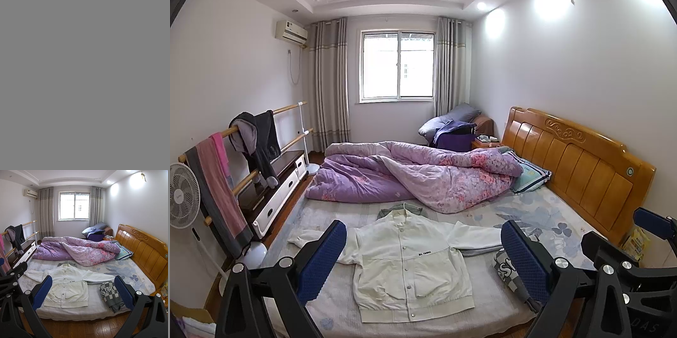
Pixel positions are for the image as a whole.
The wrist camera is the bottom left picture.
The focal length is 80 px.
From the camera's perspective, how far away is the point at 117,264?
127.7 centimetres

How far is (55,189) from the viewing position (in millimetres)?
2388

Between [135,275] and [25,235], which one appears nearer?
[135,275]

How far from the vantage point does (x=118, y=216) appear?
2063 mm

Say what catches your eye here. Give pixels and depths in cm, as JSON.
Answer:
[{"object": "purple quilt", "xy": [77, 250], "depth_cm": 134.6}, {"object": "folded grey checkered garment", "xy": [110, 294], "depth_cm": 69.6}]

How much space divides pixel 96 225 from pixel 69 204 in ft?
4.843

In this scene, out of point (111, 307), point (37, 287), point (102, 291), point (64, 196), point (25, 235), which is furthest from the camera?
point (64, 196)

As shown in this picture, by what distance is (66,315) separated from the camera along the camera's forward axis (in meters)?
0.580

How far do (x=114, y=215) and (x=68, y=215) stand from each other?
1.936m

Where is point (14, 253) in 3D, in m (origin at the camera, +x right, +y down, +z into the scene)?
(-1.831, -0.016, 1.535)

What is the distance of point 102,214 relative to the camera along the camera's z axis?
3179 millimetres

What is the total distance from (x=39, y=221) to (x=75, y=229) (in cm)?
165.0

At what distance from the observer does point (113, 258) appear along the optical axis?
4.490 ft

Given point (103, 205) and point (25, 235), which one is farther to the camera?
point (103, 205)

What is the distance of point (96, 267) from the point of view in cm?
119.0

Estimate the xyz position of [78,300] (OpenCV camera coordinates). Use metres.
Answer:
(-0.051, 0.456, 0.688)

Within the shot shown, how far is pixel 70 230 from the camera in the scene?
3.348 metres

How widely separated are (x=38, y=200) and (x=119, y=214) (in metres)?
3.166
